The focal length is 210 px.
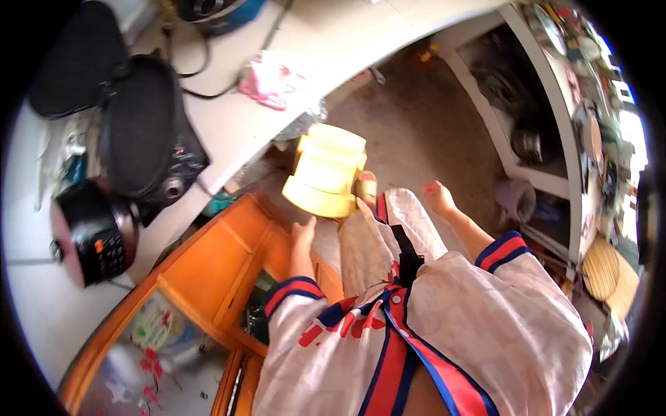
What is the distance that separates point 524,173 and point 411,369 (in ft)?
5.270

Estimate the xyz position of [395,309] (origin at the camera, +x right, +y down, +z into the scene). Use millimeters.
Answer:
(107, 147, 302)

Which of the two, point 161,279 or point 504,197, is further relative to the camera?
point 504,197

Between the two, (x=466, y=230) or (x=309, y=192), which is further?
(x=309, y=192)

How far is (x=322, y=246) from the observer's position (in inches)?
51.14

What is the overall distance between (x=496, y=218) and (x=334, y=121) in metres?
1.468

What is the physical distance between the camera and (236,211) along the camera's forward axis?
80.3 cm

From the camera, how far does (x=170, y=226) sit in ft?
1.414

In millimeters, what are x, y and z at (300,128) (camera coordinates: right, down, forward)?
(-122, -393, 893)

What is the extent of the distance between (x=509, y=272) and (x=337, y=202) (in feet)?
2.094

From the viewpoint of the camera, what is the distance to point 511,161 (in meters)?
1.020

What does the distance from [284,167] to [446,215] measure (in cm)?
89.7

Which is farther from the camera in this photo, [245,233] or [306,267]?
[245,233]

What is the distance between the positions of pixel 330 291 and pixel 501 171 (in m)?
1.439

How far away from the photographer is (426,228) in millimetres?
591

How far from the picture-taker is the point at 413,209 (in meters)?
0.671

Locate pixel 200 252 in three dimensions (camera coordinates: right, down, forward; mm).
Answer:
(-351, 100, 508)

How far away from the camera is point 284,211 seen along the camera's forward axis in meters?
1.115

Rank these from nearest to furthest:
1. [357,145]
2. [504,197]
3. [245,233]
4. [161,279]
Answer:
[161,279] → [245,233] → [357,145] → [504,197]

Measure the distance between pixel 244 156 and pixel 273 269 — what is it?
0.470m

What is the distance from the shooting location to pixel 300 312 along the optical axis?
0.334 metres

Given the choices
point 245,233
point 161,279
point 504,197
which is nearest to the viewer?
point 161,279

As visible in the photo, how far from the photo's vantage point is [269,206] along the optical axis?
1.076 meters
